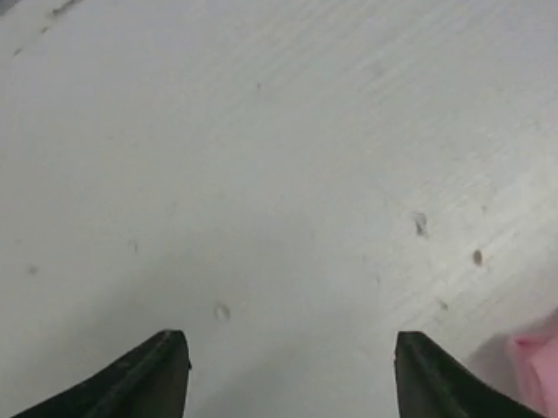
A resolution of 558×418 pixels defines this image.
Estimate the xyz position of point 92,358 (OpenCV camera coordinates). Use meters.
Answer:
(-0.075, 0.060, 0.255)

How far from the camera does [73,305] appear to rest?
259 mm

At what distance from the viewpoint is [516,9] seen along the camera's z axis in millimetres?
257

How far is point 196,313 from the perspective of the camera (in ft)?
0.830

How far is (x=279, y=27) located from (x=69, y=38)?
87 mm

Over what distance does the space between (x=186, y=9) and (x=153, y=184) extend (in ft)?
0.241

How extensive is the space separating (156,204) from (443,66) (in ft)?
0.417

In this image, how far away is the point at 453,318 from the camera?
24.3cm

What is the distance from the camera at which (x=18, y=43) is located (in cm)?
27.8

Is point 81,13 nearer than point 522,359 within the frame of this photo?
No

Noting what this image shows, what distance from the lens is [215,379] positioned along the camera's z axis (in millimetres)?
249

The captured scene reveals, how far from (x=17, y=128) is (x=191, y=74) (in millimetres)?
76

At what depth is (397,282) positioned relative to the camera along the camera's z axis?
247 millimetres

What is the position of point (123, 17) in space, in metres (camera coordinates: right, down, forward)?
(-0.063, -0.078, 0.274)

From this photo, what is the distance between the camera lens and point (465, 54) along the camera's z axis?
0.257 meters

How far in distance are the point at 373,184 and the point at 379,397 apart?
0.084m

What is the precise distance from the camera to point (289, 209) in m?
0.255

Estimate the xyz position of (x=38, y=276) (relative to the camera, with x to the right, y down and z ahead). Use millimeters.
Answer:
(-98, 28, 263)

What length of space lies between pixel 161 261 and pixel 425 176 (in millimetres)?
110
